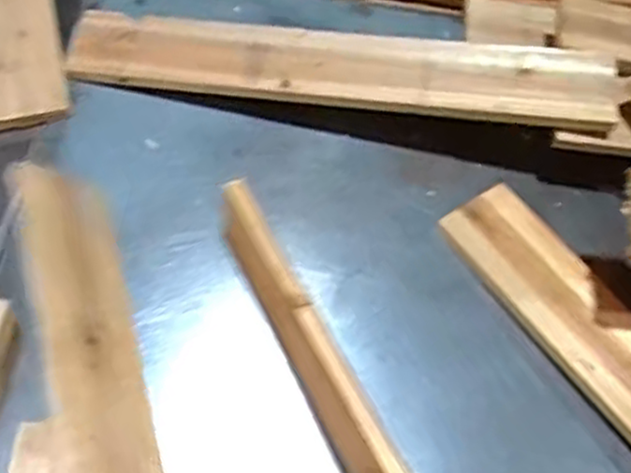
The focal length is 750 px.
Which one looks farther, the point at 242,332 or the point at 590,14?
the point at 590,14

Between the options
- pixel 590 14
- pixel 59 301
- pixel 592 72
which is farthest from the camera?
pixel 590 14

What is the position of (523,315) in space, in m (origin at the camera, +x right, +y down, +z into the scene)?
(0.176, 0.067, 0.633)

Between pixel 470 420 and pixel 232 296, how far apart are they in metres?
0.218

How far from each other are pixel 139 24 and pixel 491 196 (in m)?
0.376

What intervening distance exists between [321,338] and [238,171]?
0.715 ft

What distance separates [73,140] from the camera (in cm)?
67.6

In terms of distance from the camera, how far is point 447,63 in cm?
68.6

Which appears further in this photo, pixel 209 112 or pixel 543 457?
pixel 209 112

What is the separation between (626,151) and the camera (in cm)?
65.7

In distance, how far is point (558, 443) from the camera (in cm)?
59.5

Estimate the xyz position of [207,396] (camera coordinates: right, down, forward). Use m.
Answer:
(-0.085, 0.126, 0.590)

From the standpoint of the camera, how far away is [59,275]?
548mm

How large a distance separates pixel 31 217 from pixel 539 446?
16.98 inches

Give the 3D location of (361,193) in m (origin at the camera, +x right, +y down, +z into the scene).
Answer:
(0.043, -0.039, 0.695)

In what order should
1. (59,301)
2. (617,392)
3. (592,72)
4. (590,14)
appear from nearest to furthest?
(59,301)
(617,392)
(592,72)
(590,14)

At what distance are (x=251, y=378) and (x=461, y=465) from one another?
0.579 ft

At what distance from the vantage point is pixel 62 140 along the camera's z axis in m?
0.675

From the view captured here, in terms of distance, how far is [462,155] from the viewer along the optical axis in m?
0.715

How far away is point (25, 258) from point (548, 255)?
0.430 meters

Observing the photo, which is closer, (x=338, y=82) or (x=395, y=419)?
(x=395, y=419)

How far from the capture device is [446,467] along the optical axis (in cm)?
57.0

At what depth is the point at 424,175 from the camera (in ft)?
2.335
